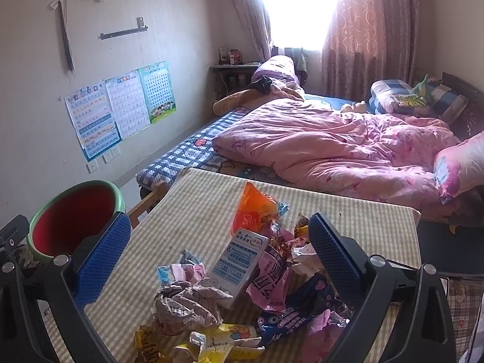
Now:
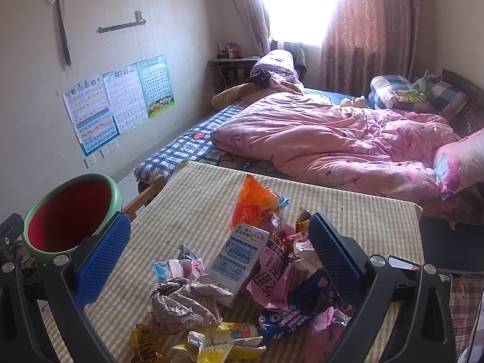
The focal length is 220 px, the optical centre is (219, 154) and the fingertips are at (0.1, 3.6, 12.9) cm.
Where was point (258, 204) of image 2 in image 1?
[258, 210]
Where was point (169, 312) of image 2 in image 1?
[172, 313]
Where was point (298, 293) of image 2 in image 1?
[296, 296]
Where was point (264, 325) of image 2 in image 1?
[262, 326]
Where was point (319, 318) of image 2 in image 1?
[316, 320]
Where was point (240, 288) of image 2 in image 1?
[240, 291]
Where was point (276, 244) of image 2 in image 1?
[274, 249]
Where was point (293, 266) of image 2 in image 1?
[291, 271]
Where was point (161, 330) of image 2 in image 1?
[164, 330]
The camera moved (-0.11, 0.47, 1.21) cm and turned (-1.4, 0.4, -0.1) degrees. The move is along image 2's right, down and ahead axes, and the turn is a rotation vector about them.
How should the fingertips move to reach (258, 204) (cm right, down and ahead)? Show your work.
In image 1: (258, 210)
Lens distortion: small
With the camera's turn undone = (258, 210) rotated by (1.4, -0.4, 0.1) degrees = (256, 204)
Disparity in x = 256 − 258 = -2 px, too small to triangulate
Depth ≈ 32.4 cm
Right of the camera ≈ 5.9 cm
Down from the camera ≈ 7.6 cm
From the fingertips = (right, down, depth) − fingertips = (5.9, 7.6, 32.4) − (0.1, 3.6, 12.9) = (5.8, 4.0, 19.5) cm
Between the fingers? no
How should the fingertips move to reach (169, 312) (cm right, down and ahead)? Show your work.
In image 1: (172, 313)
Lens distortion: too large to triangulate
Depth ≈ 17.1 cm
Right of the camera ≈ -4.9 cm
Down from the camera ≈ 15.5 cm
From the fingertips = (right, down, depth) − fingertips = (-4.9, 15.5, 17.1) − (0.1, 3.6, 12.9) = (-5.0, 11.9, 4.2) cm
Between the fingers? no
